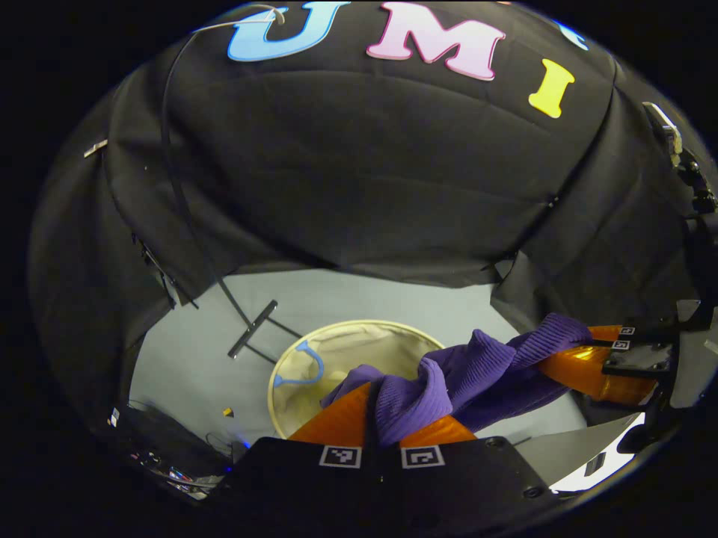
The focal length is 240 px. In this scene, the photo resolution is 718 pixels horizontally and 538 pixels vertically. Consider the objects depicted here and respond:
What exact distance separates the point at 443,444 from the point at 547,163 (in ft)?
2.717

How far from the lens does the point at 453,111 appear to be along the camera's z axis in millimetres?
400

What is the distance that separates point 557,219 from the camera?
703mm

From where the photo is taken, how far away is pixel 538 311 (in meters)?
0.890

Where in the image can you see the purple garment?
[480, 373]

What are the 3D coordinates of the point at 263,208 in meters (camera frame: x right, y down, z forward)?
(-0.288, -0.203, 0.657)

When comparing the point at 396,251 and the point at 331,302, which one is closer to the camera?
the point at 396,251

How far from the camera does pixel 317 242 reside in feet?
2.498

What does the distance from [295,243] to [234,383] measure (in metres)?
0.625

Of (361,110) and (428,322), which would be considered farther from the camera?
(428,322)

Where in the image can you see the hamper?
(293, 359)

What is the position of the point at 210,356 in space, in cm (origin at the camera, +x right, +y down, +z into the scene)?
(-60.1, 38.4, 76.3)

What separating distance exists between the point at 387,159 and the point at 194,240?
0.762 metres

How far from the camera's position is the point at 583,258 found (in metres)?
0.635

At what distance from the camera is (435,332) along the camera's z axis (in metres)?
0.901

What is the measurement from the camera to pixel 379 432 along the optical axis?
7.9cm

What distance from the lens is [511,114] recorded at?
38.8cm

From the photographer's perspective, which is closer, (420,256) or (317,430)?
(317,430)

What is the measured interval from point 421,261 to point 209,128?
2.863 ft
